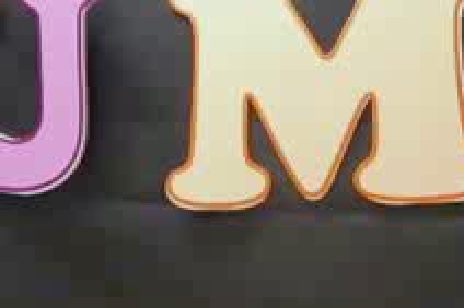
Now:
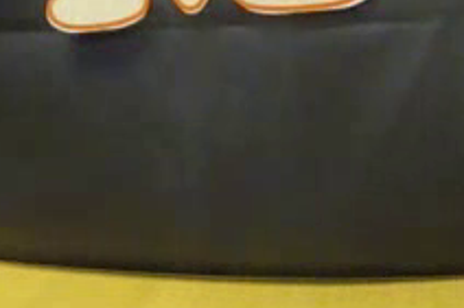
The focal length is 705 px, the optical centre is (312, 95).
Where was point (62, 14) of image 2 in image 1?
[182, 190]
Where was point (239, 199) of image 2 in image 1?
out of view
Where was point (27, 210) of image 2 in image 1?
out of view
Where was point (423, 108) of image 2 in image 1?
out of view
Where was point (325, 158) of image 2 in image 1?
out of view
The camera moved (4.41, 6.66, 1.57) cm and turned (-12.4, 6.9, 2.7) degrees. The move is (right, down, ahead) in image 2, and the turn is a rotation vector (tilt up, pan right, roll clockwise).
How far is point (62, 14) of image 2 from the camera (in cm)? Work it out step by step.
Same point in image 1: (182, 190)
Lens distortion: too large to triangulate
Estimated depth ≈ 78.3 cm
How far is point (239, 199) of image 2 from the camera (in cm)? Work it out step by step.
Same point in image 1: out of view, so can't triangulate
Estimated depth ≈ 81.3 cm
